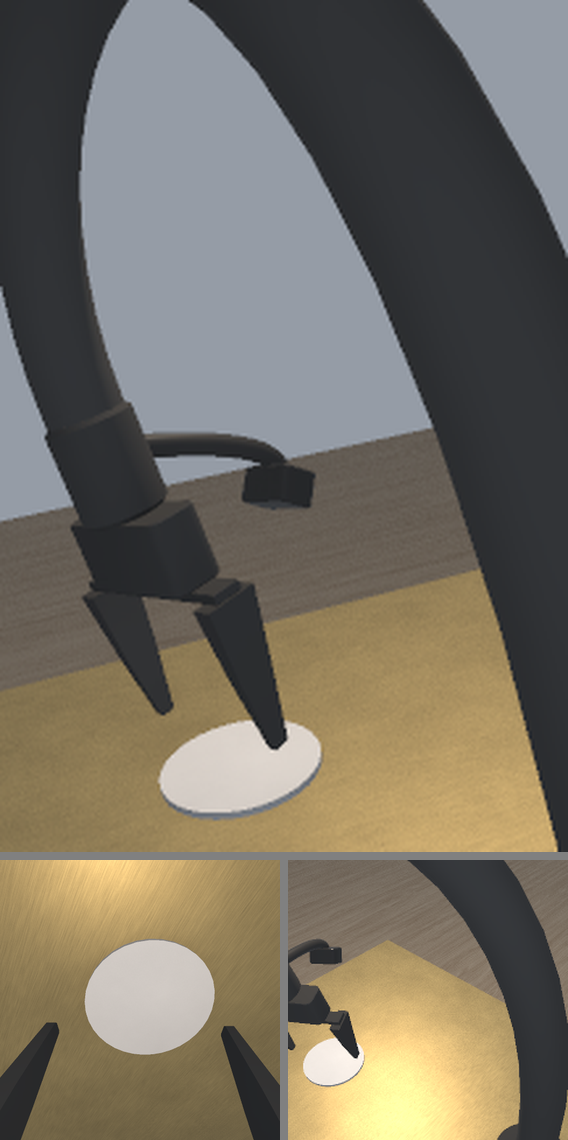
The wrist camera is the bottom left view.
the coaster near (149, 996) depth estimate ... 14 centimeters
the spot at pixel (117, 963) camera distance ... 13 centimeters
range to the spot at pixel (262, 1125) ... 9 centimeters
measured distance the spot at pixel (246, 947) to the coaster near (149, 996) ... 7 centimeters
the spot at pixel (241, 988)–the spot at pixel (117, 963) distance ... 9 centimeters
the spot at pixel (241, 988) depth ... 15 centimeters
